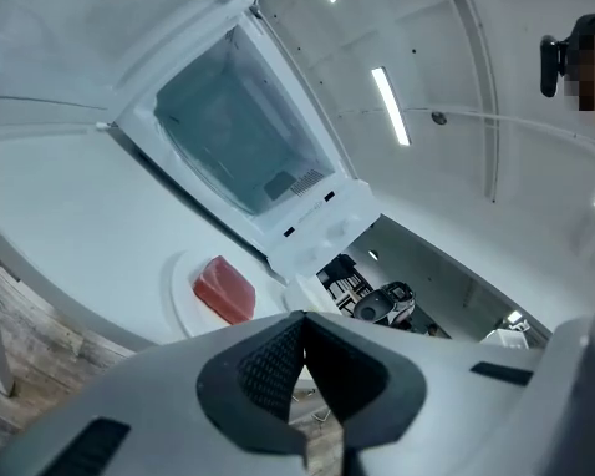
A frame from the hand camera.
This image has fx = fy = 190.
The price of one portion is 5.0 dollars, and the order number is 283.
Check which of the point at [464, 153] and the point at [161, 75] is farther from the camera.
The point at [464, 153].
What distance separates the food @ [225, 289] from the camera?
6.5 inches.
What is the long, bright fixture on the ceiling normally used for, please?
Lighting the room
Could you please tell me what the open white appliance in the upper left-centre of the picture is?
A microwave oven
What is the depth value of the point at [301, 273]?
14.7 inches.
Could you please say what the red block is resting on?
The red block is resting on a white plate.
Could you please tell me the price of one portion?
The price of one portion is 5.0 dollars.
